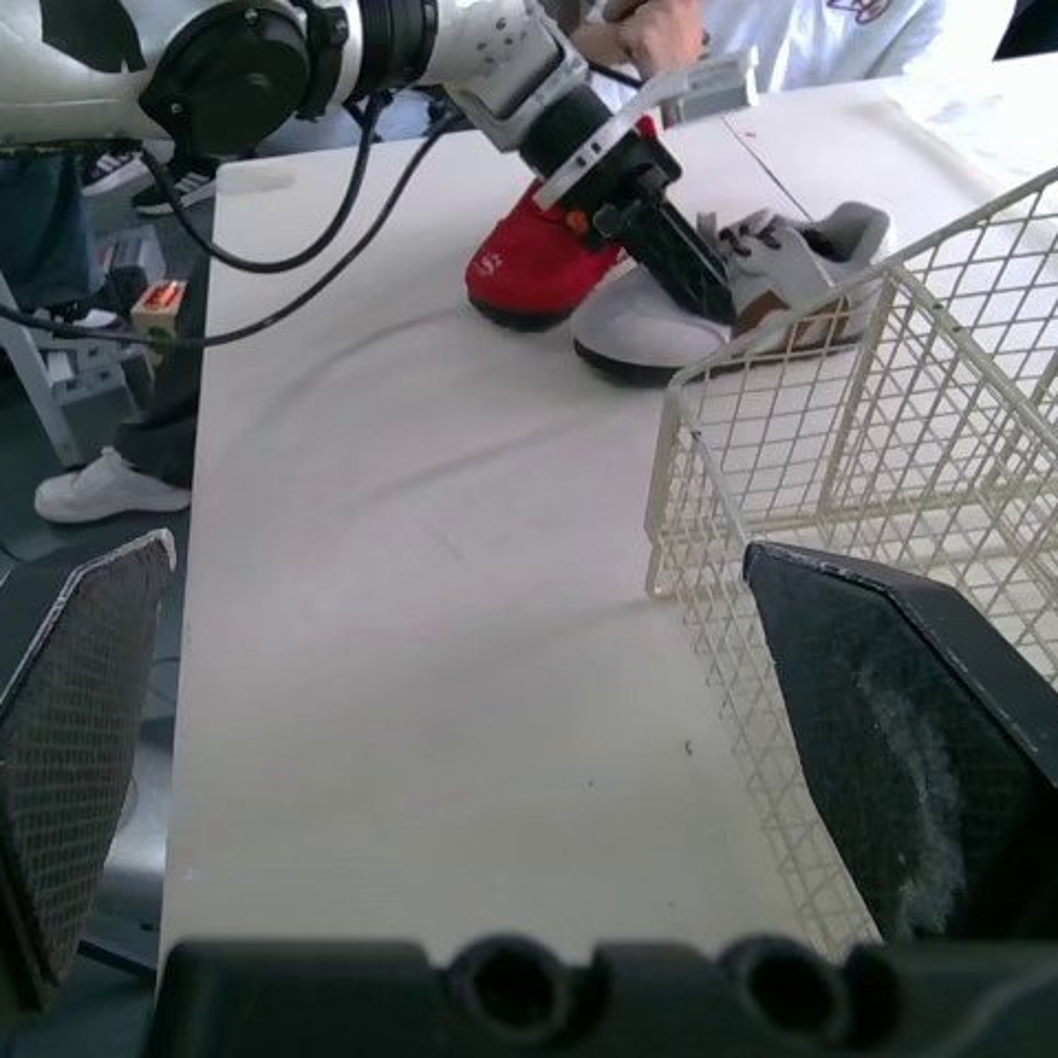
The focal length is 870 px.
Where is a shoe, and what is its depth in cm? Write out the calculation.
Pixel: (106, 490)
Opposite edges: (106, 448), (114, 514)
Size in the image = sqrt((114 - 106)^2 + (514 - 448)^2) = 66 px
Physical size ≈ 11.0 cm
Depth = focal length * physical size / size in the image = 870 * 11.0 / 66 = 145.0 cm
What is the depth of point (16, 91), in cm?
31.2
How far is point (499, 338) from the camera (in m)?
0.488
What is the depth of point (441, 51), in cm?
39.3
